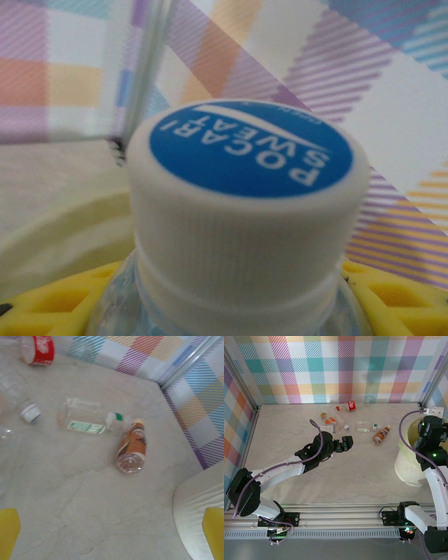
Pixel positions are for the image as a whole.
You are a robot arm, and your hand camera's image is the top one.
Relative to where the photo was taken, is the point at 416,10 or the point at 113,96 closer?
the point at 416,10

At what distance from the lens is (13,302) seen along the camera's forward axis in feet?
0.210

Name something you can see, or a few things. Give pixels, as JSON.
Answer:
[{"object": "clear plastic bottle", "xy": [245, 209]}]

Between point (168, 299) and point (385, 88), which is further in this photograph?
point (385, 88)

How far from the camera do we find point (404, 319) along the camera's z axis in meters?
0.056

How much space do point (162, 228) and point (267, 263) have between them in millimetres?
20

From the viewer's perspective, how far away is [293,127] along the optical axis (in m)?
0.069

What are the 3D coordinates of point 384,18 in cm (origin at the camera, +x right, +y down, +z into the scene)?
(14.1, -13.0, 23.5)

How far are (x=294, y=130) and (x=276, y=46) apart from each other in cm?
29.5

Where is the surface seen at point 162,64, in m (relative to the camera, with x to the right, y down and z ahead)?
(-0.113, -0.202, 0.528)

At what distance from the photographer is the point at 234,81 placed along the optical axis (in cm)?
38.7

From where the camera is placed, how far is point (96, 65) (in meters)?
0.508

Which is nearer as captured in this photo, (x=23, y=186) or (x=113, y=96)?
(x=23, y=186)

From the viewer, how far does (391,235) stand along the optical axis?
25.2 centimetres

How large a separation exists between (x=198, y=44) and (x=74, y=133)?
0.339 m

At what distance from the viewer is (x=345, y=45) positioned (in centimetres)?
26.3

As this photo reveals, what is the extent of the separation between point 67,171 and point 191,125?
54.2 centimetres

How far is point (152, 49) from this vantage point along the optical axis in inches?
20.13
